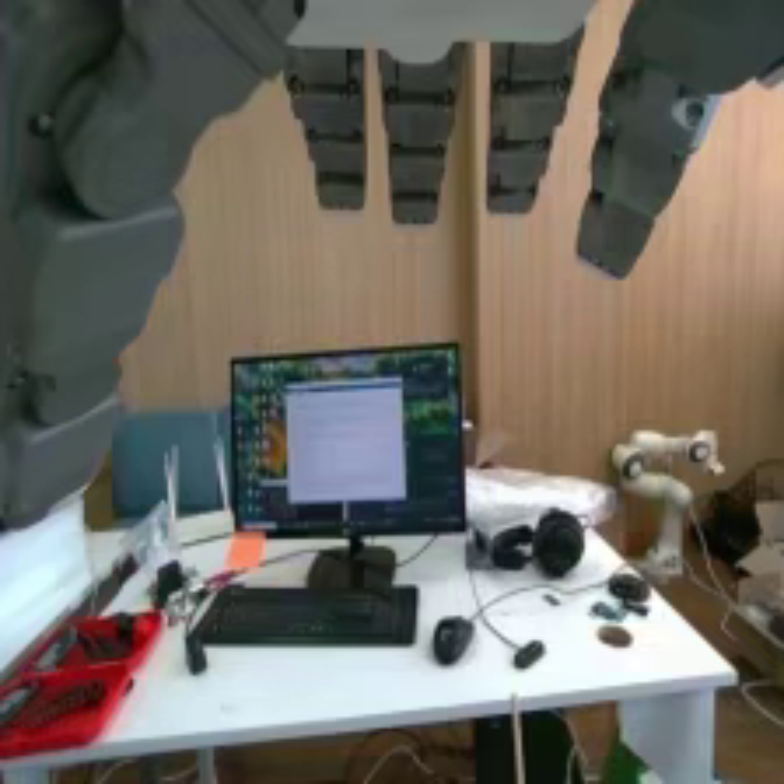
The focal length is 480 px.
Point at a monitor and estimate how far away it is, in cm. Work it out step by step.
Position in the image: (369, 442)
Opposite edges: (232, 455), (459, 447)
Size in pixels = sqrt((459 - 232)**2 + (455 - 447)**2) = 227 px
True size ~ 53.9 cm
Distance = focal length * true size / size in pixels = 480 * 53.9 / 227 = 114.0 cm
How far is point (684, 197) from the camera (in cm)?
278.2
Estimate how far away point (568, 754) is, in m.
1.03
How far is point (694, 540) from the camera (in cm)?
298.3
